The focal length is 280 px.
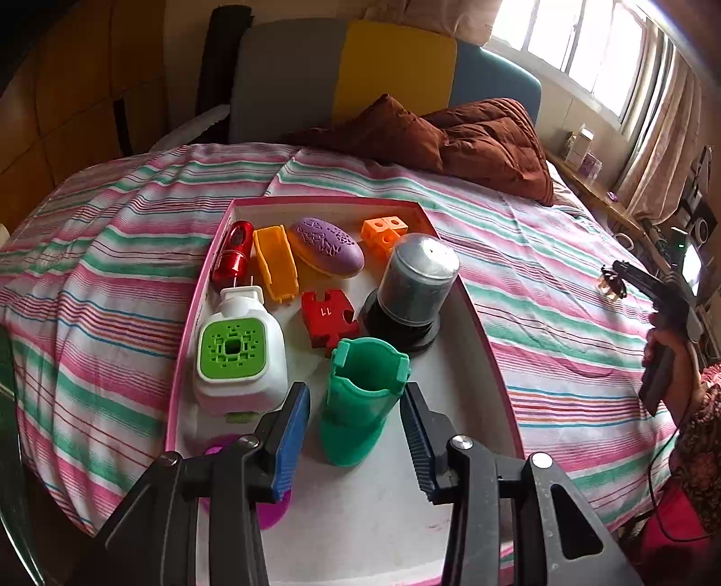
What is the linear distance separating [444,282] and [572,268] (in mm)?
338

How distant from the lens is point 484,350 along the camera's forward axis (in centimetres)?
16.7

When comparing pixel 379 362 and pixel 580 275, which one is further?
pixel 580 275

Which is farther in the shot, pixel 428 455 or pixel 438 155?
pixel 438 155

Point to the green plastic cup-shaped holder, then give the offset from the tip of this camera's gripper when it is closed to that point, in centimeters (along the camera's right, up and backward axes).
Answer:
[362,397], offset (0.4, 0.2, 2.3)

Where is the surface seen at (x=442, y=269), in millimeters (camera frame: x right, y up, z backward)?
(49, 26, -149)

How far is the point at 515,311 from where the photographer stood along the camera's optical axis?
0.23 meters

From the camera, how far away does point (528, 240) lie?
0.34m

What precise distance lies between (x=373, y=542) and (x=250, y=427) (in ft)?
0.32

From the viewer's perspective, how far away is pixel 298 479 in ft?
0.42

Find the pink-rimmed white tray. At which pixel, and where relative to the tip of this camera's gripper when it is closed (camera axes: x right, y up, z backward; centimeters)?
[490,360], offset (8.7, 0.6, -2.9)

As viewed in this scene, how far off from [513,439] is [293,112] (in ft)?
3.33

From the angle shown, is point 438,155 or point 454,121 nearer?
point 438,155

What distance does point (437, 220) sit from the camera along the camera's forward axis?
30.1 cm

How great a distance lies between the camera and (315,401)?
6.25 inches

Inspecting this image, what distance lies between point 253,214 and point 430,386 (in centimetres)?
21.3

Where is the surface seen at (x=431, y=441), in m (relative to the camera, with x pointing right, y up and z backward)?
(0.024, -0.040, -0.079)

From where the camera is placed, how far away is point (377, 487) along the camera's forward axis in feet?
0.43

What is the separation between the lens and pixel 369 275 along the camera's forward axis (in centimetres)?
22.5
